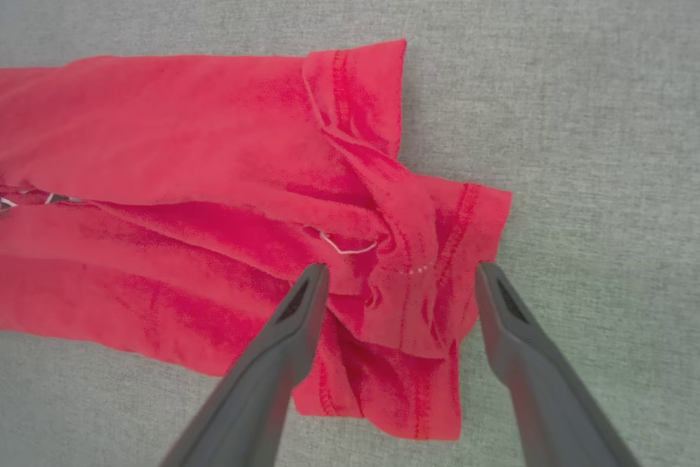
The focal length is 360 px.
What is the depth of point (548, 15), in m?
0.15
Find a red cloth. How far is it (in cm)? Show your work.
Position in the image: (222, 155)
Endpoints: (168, 361), (235, 57)
Apparent size = √((235 - 168)² + (361 - 57)²) = 311 px
Real size ≈ 13.9 cm
Depth = focal length · real size / apparent size = 360 · 13.9 / 311 = 16.1 cm
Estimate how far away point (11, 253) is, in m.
0.19
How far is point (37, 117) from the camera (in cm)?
18.9
